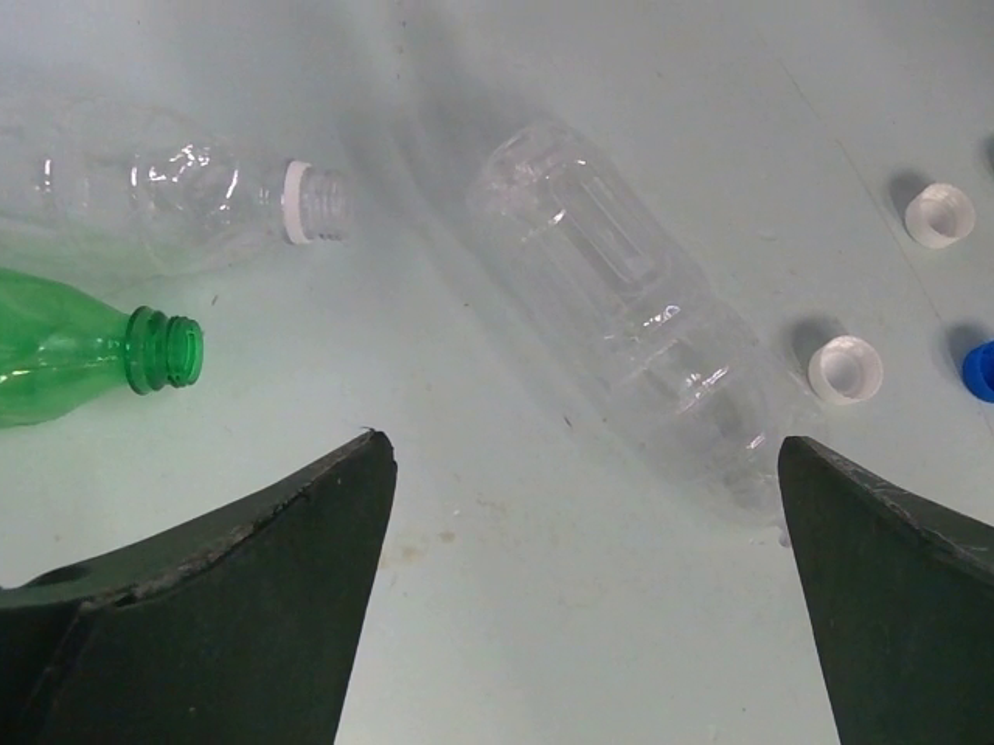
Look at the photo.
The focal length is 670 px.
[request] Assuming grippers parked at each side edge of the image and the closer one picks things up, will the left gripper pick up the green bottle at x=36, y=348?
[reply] yes
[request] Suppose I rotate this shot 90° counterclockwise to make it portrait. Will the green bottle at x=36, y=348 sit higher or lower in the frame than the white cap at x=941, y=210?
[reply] lower
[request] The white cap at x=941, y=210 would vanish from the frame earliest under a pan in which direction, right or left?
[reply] left
